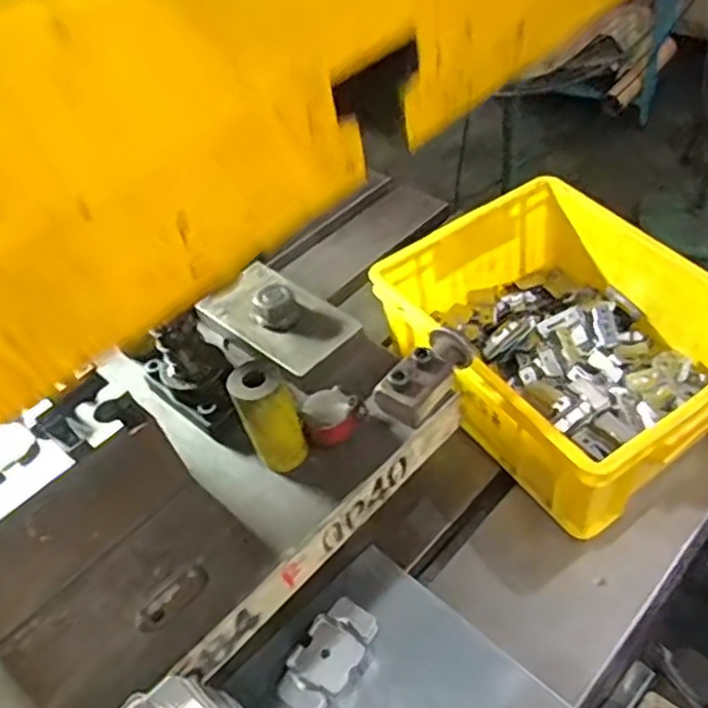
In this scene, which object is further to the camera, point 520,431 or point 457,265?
point 457,265

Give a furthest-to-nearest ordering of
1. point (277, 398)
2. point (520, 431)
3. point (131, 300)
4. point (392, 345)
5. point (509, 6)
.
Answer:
point (392, 345), point (520, 431), point (277, 398), point (509, 6), point (131, 300)

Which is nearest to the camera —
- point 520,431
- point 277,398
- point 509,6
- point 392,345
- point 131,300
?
point 131,300

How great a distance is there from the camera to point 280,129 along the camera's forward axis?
0.22 meters

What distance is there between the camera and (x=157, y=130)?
0.19 m

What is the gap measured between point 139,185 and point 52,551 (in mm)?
454

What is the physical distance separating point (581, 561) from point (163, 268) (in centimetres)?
54.1

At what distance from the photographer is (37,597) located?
55.5cm

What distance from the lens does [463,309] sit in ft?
2.69

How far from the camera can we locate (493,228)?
81.8cm

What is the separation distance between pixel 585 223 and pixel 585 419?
24.8 centimetres

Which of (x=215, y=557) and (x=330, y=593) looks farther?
(x=330, y=593)

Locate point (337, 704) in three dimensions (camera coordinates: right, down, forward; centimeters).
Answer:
(-1.3, 29.6, 58.0)

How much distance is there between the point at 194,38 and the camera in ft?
0.62

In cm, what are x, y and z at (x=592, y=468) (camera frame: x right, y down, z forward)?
(19.4, 9.3, 54.7)

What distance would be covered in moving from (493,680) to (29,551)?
381mm

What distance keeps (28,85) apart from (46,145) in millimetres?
13

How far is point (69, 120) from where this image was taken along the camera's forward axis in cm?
17.5

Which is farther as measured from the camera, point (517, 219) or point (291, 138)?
point (517, 219)

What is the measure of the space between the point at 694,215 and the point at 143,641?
257.1cm

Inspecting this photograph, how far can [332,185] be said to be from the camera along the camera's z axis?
24.4cm

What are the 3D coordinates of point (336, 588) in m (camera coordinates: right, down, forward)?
(-0.015, 0.214, 0.634)

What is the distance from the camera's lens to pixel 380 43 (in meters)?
0.23
